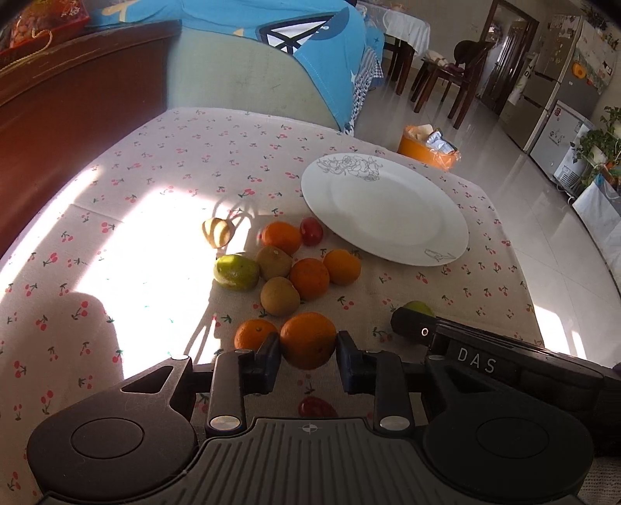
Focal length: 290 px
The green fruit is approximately 3.5 centimetres in width.
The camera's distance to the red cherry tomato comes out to 25.7 centimetres.
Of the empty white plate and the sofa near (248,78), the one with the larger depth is the sofa.
